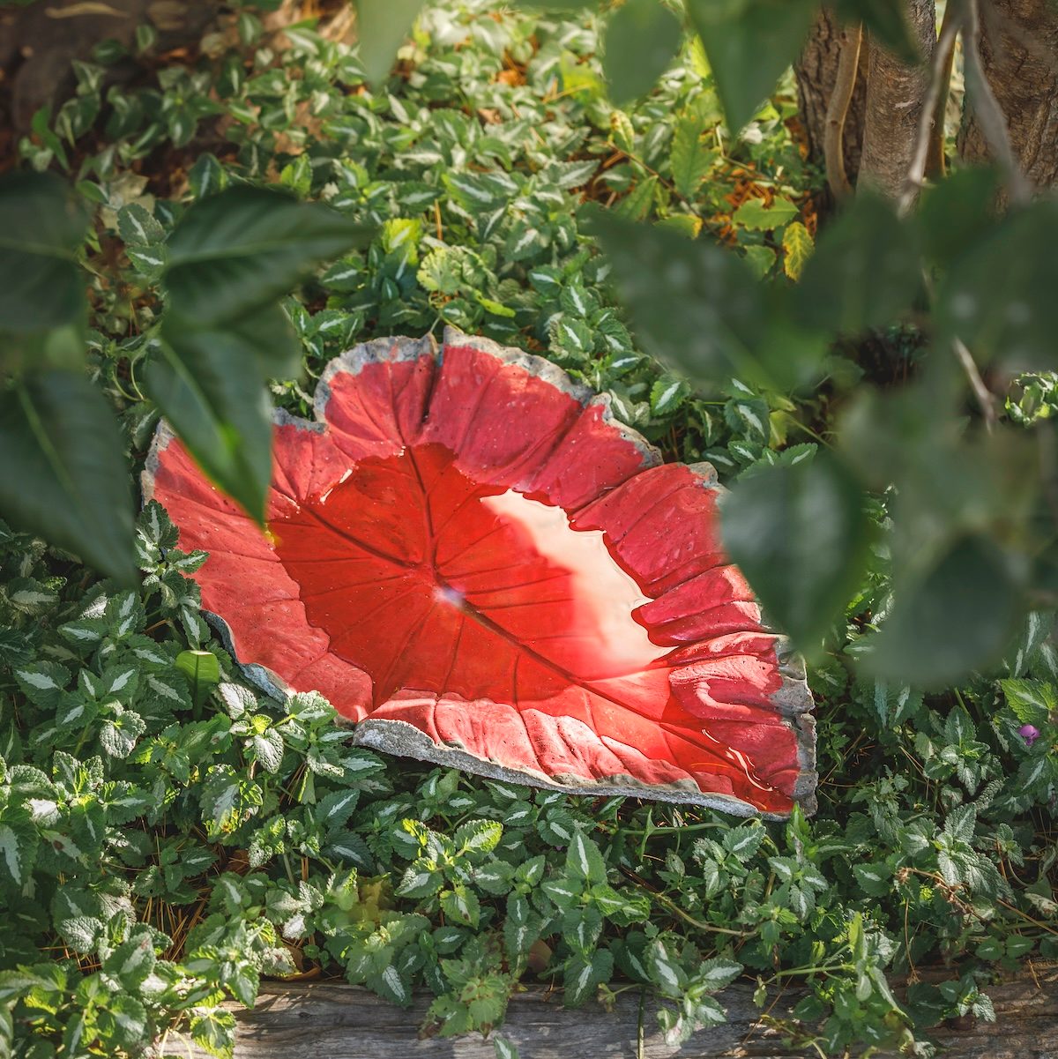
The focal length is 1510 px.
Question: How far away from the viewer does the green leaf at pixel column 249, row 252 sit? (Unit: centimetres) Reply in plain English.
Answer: The camera is separated from the green leaf at pixel column 249, row 252 by 65.7 centimeters.

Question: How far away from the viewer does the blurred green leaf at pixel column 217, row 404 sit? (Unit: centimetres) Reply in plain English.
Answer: The camera is separated from the blurred green leaf at pixel column 217, row 404 by 64.6 centimeters.

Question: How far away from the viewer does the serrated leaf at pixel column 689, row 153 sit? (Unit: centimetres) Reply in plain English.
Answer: The camera is separated from the serrated leaf at pixel column 689, row 153 by 137.3 centimeters.

